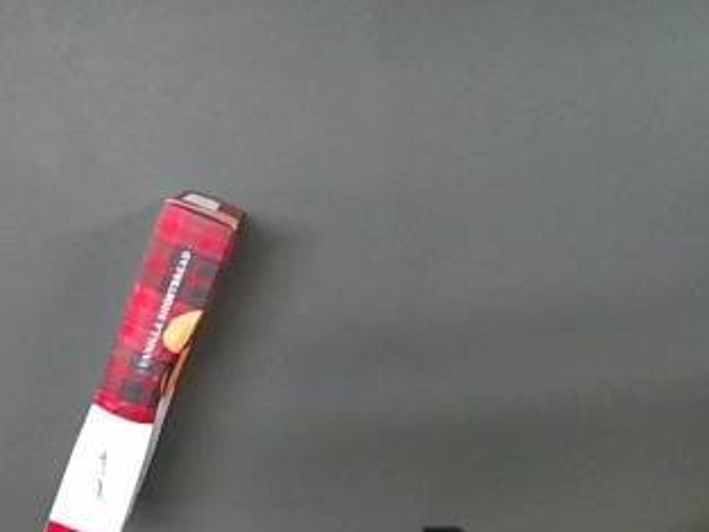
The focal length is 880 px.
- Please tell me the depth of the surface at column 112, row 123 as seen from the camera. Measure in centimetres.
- 53.3 centimetres
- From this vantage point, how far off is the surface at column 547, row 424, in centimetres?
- 59.0 centimetres
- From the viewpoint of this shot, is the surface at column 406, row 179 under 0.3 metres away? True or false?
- false
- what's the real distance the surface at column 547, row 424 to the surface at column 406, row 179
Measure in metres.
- 0.183 metres
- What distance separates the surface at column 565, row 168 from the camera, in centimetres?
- 56.9 centimetres
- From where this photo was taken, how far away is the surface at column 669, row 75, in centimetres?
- 57.0 centimetres
